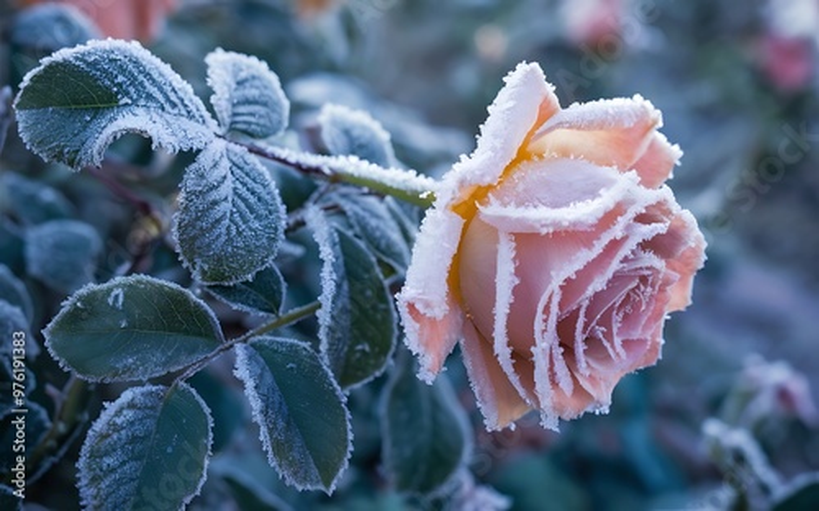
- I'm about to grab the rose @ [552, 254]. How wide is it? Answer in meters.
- around 0.076 meters
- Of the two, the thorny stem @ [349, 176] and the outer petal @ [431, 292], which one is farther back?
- the thorny stem
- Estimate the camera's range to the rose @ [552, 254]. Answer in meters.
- around 0.289 meters
